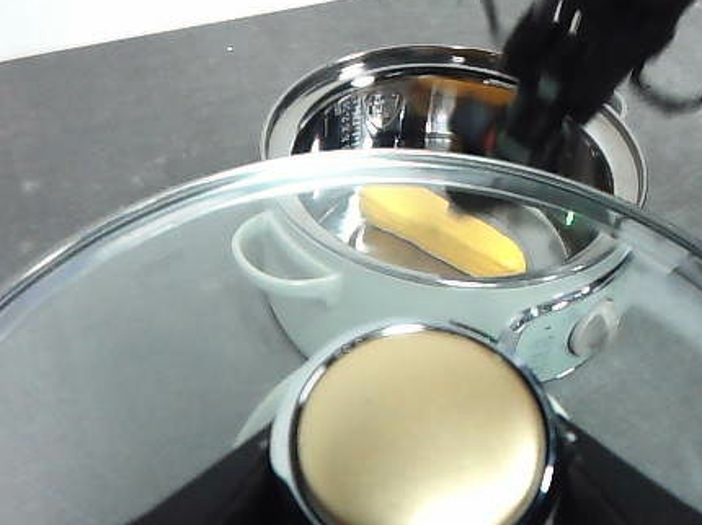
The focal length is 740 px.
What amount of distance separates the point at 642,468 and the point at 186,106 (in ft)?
1.702

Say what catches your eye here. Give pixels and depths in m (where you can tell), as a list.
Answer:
- corn [441, 230]
- pot [306, 281]: 0.384 m
- lid [97, 339]: 0.500 m

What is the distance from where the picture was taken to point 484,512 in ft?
0.311

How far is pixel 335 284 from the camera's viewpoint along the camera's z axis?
0.390 meters

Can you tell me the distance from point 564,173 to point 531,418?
0.444 meters

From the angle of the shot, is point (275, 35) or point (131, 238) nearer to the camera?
point (131, 238)

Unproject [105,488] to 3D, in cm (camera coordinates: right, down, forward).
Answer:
(-14.1, 13.1, 44.0)

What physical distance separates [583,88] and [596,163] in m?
0.109

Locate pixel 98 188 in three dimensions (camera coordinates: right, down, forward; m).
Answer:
(-0.209, -0.061, 0.644)

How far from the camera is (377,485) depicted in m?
0.098

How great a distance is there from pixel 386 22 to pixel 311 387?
0.792m

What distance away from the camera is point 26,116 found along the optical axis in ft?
2.330

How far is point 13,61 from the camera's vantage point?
775 mm

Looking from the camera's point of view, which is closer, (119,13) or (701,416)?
(701,416)

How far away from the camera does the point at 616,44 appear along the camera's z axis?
36.2cm

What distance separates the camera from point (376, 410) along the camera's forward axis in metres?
0.104

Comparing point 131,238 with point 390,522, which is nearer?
point 390,522

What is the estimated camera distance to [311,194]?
0.224m
